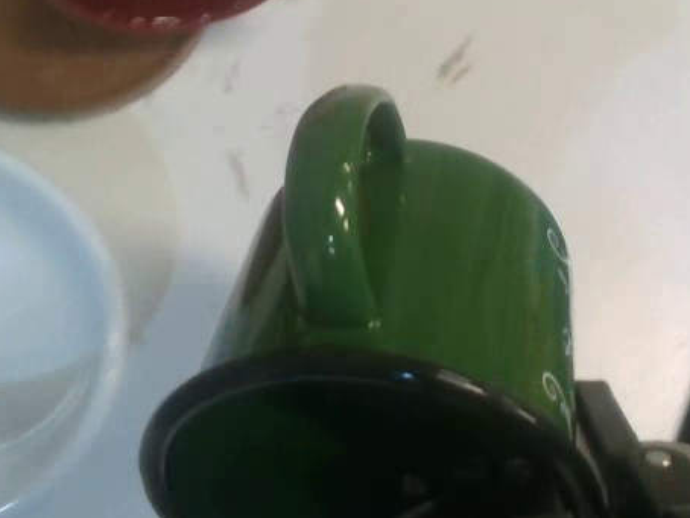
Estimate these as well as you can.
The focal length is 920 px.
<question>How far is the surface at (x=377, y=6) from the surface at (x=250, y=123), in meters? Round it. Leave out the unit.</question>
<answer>0.08</answer>
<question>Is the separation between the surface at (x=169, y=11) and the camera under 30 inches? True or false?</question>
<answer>true</answer>
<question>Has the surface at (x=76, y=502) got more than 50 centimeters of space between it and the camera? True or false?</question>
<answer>false</answer>
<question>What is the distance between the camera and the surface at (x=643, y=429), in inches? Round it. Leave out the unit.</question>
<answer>16</answer>
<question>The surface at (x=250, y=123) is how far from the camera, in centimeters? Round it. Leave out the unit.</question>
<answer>41</answer>
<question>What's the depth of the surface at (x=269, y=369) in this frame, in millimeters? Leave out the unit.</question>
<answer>137</answer>
